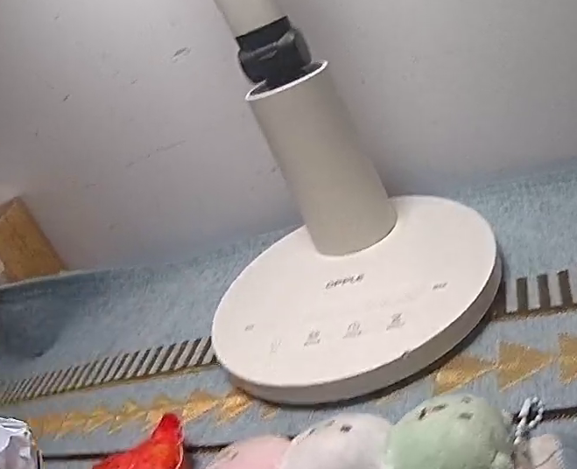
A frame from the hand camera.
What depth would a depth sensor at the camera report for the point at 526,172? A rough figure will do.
31 centimetres
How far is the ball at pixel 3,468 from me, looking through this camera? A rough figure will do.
17 centimetres
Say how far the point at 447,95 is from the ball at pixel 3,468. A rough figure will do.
29 centimetres
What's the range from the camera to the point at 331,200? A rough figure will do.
28 centimetres
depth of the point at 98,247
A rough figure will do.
43 centimetres
